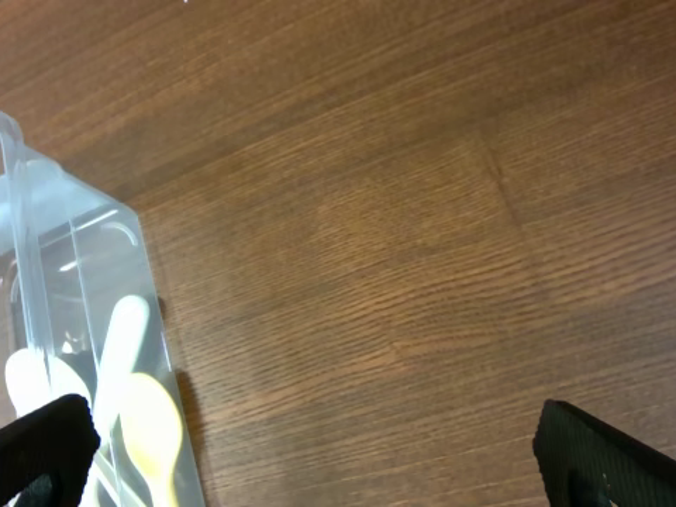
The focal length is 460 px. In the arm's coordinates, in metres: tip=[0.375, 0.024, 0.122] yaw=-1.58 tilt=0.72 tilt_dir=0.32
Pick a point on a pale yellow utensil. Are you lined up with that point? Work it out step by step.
Pale yellow utensil: at (147, 409)
Going straight down, the gripper lands at: (388, 390)
Error right in the image ≈ -0.124 m
Error up in the image ≈ -0.012 m
Image right, in the arm's axes = (cos(yaw), sin(yaw)) = (cos(-1.58), sin(-1.58)) = (-0.009, -1.000)
Image up, in the arm's axes = (-sin(yaw), cos(yaw)) = (1.000, -0.009)
Move = error right × image right + error up × image up = -0.124 × (-0.009, -1.000) + (-0.012) × (1.000, -0.009) = (-0.011, 0.124) m
Target = tip + move = (0.375, 0.024) + (-0.011, 0.124) = (0.364, 0.148) m
Distance to move = √((-0.011)² + 0.124²) = 0.124 m
Lined up (within 0.02 m)? 0.124 ≥ 0.02, so no
